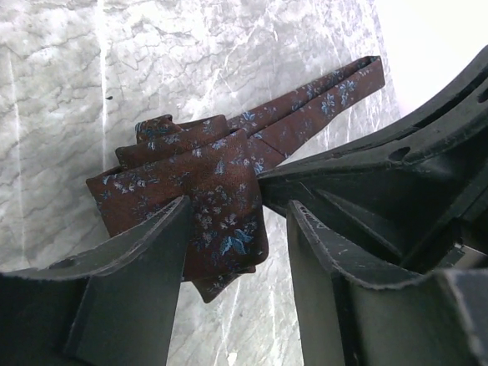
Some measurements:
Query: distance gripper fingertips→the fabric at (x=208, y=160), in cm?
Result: 2.5 centimeters
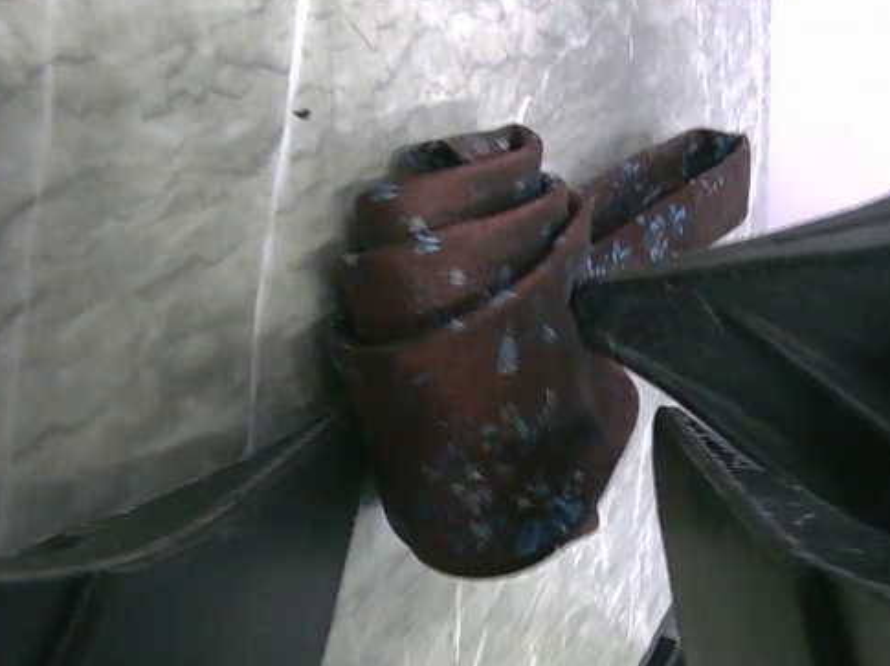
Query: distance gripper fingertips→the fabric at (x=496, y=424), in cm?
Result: 2.4 centimeters
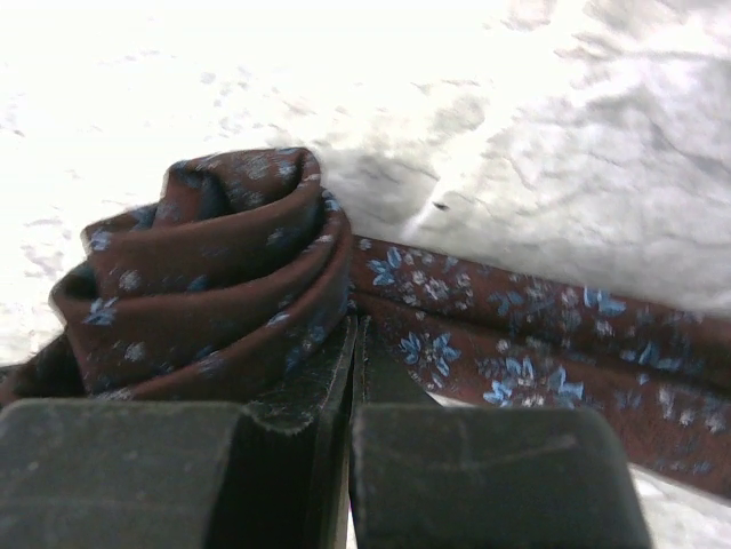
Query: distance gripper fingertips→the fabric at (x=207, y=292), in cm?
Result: 7.2 centimeters
